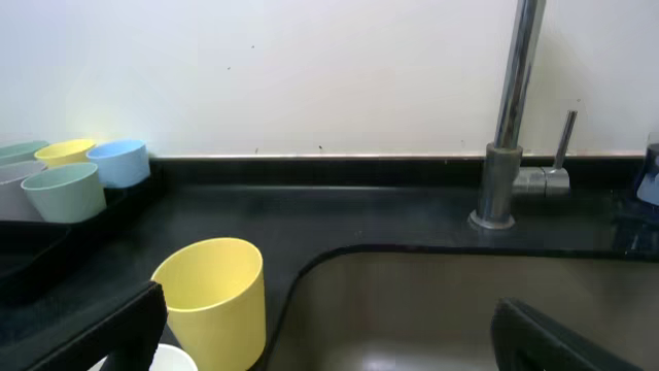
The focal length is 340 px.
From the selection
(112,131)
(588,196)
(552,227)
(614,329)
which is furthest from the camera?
(112,131)

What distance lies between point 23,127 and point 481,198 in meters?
0.702

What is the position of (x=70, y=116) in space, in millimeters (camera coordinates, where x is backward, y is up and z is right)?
(-529, 114, -407)

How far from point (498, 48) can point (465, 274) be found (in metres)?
0.279

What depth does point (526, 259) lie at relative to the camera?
1.118ft

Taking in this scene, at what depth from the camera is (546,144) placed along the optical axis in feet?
1.492

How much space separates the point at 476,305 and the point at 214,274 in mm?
225

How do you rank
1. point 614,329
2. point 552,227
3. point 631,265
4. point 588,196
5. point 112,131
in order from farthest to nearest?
point 112,131
point 588,196
point 552,227
point 631,265
point 614,329

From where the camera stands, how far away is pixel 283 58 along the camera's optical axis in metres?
0.449

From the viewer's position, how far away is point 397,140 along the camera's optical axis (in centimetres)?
47.9

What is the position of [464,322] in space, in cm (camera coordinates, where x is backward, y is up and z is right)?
(-28.2, -11.2, 11.5)

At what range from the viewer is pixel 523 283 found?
1.029 ft

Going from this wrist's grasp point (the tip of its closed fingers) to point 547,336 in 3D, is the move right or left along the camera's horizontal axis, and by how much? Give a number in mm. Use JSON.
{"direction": "right", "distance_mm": 48}

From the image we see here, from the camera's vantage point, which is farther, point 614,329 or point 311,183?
point 311,183

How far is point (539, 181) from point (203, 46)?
445mm

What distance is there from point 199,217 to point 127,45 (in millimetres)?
263

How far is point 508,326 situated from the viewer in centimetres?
8.9

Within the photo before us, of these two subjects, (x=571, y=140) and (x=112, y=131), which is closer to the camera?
(x=571, y=140)

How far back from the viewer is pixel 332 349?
0.267 meters

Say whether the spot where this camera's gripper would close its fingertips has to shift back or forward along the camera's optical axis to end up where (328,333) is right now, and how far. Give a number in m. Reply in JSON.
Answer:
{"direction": "forward", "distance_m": 0.182}

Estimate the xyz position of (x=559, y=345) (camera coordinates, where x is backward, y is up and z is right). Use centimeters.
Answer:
(-7.0, -3.3, 4.9)

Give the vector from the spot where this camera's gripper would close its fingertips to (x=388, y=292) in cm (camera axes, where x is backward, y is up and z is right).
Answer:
(-21.2, -6.0, 5.6)

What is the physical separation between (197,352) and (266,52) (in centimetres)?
36.9

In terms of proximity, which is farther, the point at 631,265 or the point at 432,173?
the point at 432,173

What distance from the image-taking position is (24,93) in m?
0.522

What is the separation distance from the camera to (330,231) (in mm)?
396

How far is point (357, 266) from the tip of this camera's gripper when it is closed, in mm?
252
